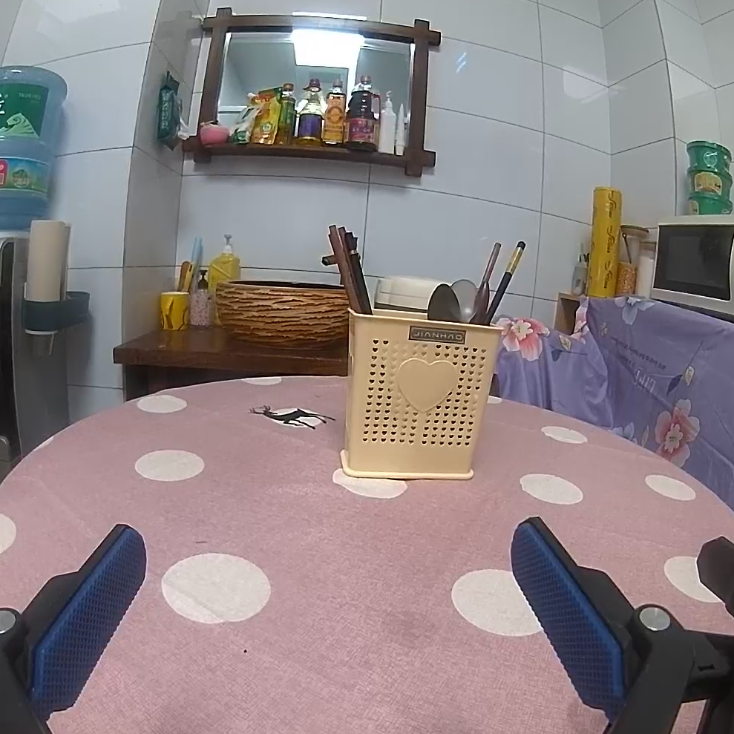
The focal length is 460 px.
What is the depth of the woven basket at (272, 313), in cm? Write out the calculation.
True size: about 14.4 cm
Opposite edges: (280, 345), (283, 282)
Apparent size = sqrt((283 - 280)^2 + (345 - 282)^2) = 63 px
Depth = focal length * true size / apparent size = 460 * 14.4 / 63 = 105.1 cm
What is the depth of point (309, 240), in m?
1.365
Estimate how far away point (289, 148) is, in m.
1.201
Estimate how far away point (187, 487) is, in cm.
38.6
